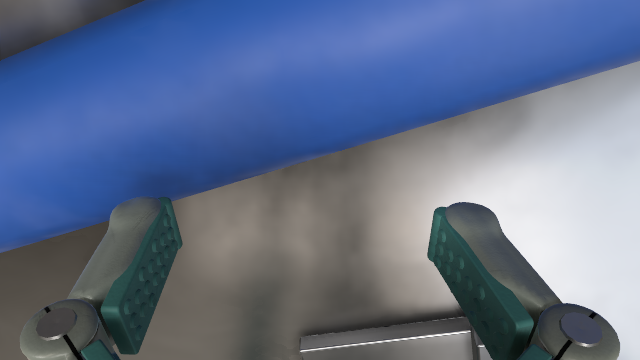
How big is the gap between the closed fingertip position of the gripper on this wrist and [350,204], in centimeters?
12.9

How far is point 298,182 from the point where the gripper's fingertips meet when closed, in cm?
12.2

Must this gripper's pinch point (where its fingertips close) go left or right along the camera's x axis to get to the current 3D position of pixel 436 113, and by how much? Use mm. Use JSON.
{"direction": "right", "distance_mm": 32}

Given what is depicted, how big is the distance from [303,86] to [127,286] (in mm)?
59

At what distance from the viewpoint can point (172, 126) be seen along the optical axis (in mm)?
123

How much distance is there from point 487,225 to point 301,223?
0.16m

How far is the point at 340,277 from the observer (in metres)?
0.28

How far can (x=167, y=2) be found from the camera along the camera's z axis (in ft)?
0.42

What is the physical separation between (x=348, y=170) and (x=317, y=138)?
0.362ft

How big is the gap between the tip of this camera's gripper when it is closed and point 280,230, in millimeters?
142

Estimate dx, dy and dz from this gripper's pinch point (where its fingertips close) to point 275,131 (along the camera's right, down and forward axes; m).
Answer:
(-0.010, -0.022, 0.004)

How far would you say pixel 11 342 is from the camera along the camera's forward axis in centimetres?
32.4

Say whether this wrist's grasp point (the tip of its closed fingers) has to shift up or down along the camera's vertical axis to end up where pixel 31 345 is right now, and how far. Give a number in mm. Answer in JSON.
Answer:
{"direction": "down", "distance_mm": 19}

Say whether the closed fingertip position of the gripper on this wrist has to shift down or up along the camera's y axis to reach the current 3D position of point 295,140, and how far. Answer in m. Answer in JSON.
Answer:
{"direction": "up", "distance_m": 0.020}

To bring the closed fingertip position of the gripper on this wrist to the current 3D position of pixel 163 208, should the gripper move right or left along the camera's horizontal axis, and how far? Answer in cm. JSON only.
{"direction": "left", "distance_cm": 3.6}

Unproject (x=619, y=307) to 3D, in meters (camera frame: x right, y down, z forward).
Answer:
(0.179, 0.076, 0.286)

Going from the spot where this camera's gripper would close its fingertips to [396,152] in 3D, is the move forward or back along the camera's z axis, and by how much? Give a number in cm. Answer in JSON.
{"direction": "forward", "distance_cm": 10.9}

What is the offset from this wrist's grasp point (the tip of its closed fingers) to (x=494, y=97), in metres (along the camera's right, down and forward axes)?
(0.047, -0.031, 0.005)

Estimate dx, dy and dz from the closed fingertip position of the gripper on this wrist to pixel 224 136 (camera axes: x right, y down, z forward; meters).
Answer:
(-0.024, -0.021, 0.004)

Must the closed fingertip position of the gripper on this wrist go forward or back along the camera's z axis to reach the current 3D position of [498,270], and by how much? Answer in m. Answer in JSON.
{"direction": "back", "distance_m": 0.026}
